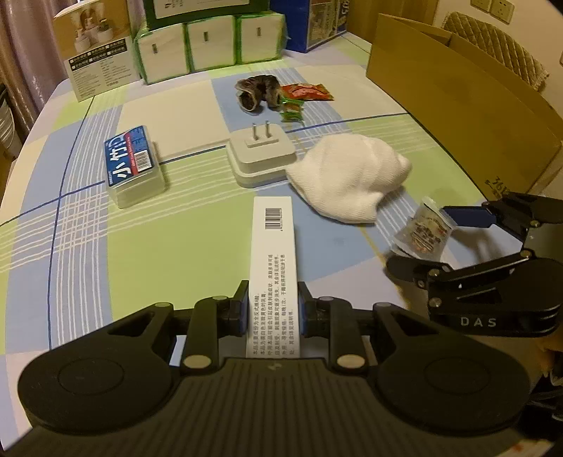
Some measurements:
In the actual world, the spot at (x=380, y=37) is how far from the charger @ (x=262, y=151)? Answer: About 31.0 cm apart.
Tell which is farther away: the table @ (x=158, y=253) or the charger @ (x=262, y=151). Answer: The charger sits farther back.
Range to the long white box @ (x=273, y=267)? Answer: Estimated at 14.1 cm.
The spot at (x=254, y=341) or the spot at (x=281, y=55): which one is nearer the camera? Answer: That's the spot at (x=254, y=341).
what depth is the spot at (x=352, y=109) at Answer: Looks like 33.3 cm.
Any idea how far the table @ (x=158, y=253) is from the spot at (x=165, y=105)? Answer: It's about 23.6 cm.
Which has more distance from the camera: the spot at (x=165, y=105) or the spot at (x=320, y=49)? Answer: The spot at (x=320, y=49) is the more distant one.
